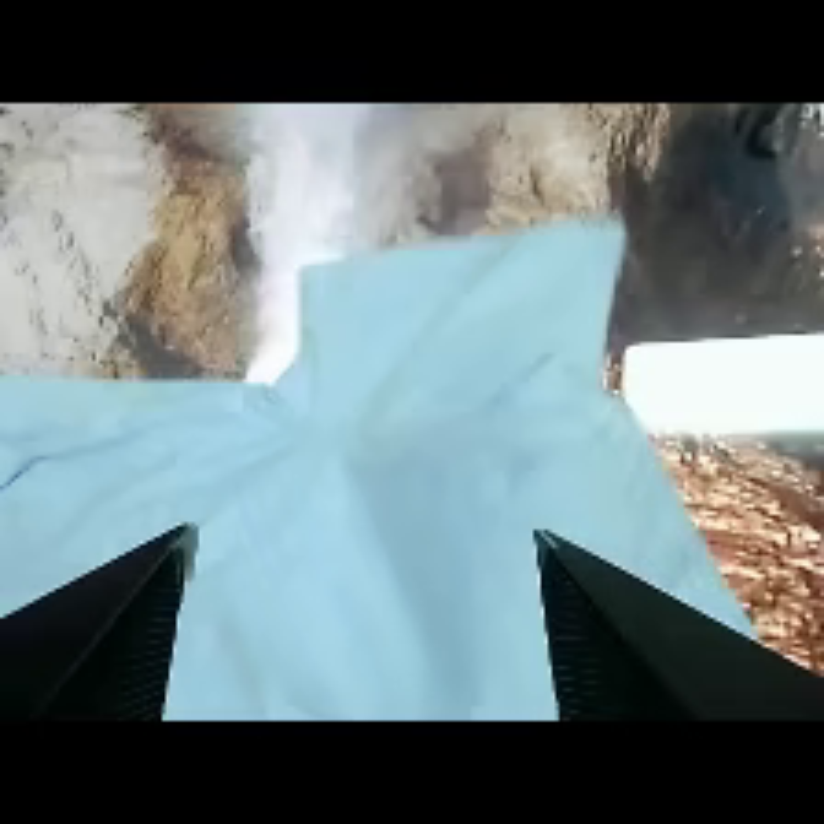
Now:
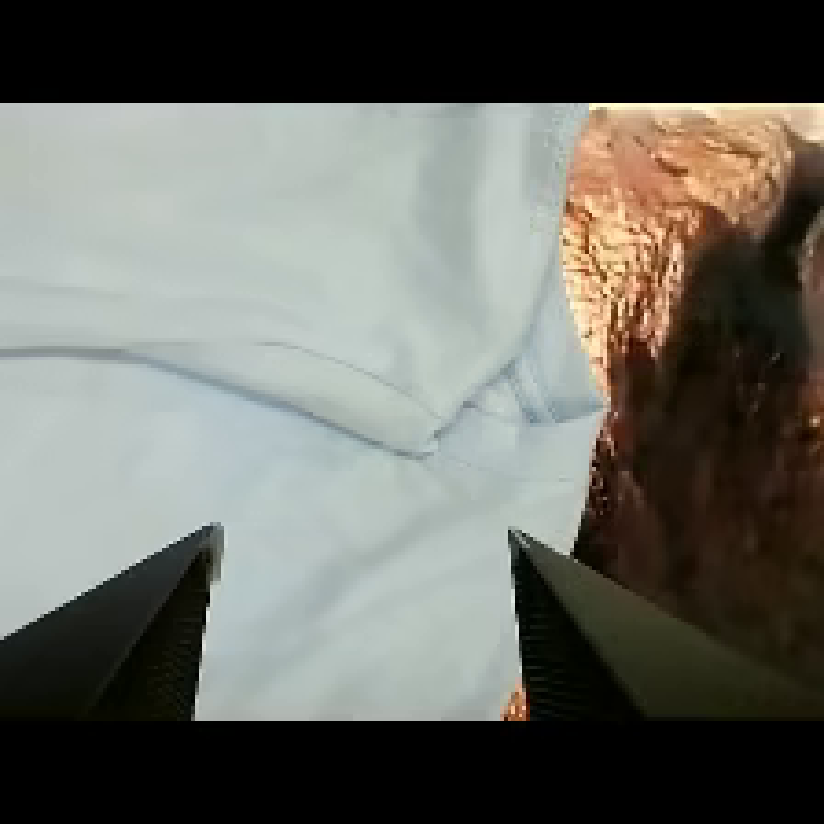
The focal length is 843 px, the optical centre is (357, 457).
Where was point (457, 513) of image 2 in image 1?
out of view
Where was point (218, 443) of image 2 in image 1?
out of view
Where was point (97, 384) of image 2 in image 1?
out of view
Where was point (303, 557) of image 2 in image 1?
out of view
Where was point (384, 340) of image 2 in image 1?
out of view
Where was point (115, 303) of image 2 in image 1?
out of view
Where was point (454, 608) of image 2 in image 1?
out of view
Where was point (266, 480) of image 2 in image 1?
out of view
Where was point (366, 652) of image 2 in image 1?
out of view
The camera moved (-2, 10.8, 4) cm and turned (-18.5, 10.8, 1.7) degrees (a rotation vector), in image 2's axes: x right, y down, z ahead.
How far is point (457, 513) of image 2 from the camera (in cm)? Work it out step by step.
Same point in image 1: out of view, so can't triangulate
Estimated depth ≈ 34.7 cm
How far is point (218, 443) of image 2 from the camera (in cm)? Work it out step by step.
Same point in image 1: out of view, so can't triangulate
Estimated depth ≈ 35.1 cm
